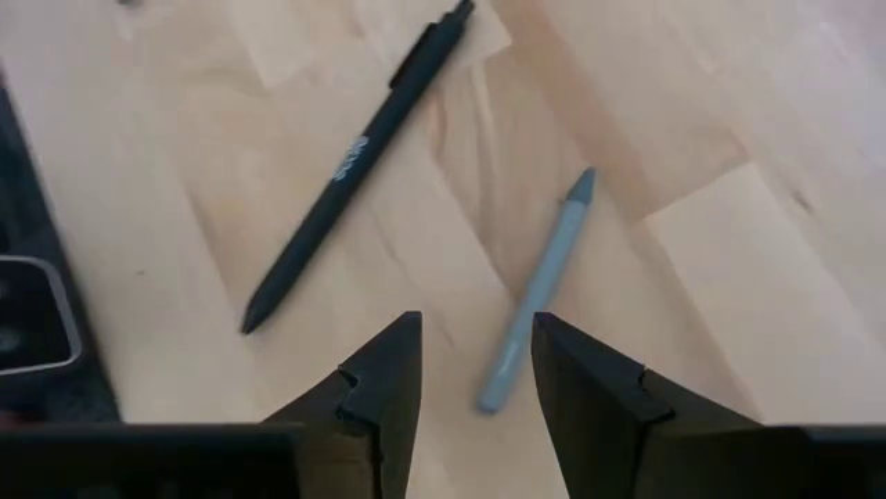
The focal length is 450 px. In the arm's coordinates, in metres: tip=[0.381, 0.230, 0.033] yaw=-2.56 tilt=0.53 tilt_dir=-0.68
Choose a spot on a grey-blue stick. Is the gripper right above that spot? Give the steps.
Grey-blue stick: pixel (539, 293)
Spot straight below the gripper: (495, 326)
Error right in the picture ≈ 0.014 m
Error up in the picture ≈ 0.011 m
Picture right, in the arm's axes = (cos(yaw), sin(yaw)) = (cos(-2.56), sin(-2.56)) = (-0.836, -0.549)
Picture up, in the arm's axes = (-sin(yaw), cos(yaw)) = (0.549, -0.836)
Move = error right × picture right + error up × picture up = 0.014 × (-0.836, -0.549) + 0.011 × (0.549, -0.836) = (-0.006, -0.017) m
Target = tip + move = (0.381, 0.230) + (-0.006, -0.017) = (0.375, 0.213) m
Distance to move = √((-0.006)² + (-0.017)²) = 0.018 m
Lined up (within 0.02 m)? 0.018 < 0.02, so yes
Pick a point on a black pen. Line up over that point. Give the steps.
Black pen: pixel (353, 167)
Spot straight below the gripper: (495, 326)
Error right in the picture ≈ -0.049 m
Error up in the picture ≈ 0.055 m
Picture right, in the arm's axes = (cos(yaw), sin(yaw)) = (cos(-2.56), sin(-2.56)) = (-0.836, -0.549)
Picture up, in the arm's axes = (-sin(yaw), cos(yaw)) = (0.549, -0.836)
Move = error right × picture right + error up × picture up = -0.049 × (-0.836, -0.549) + 0.055 × (0.549, -0.836) = (0.071, -0.019) m
Target = tip + move = (0.381, 0.230) + (0.071, -0.019) = (0.452, 0.211) m
Distance to move = √(0.071² + (-0.019)²) = 0.073 m
Lined up before moving (within 0.02 m)? 0.073 ≥ 0.02, so no
